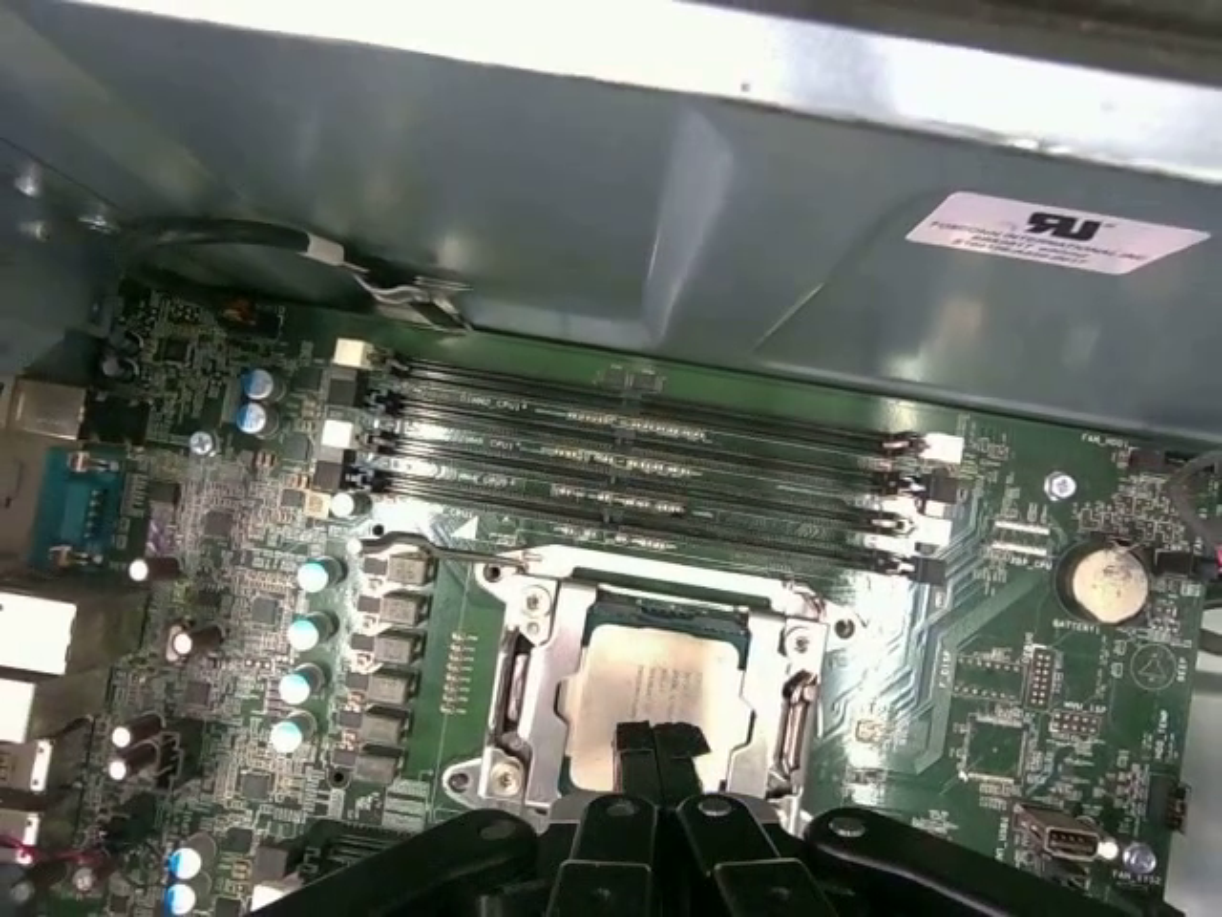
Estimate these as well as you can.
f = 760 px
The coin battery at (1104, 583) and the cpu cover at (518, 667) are 15 cm apart.
